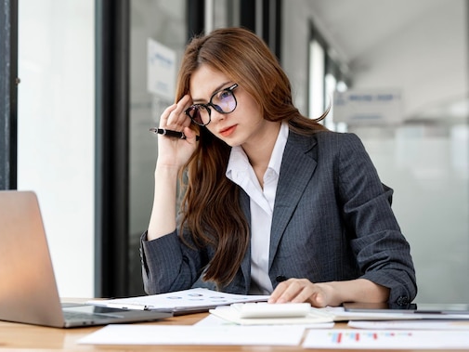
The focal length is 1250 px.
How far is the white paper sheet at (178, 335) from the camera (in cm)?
183.2
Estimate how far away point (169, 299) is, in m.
2.229
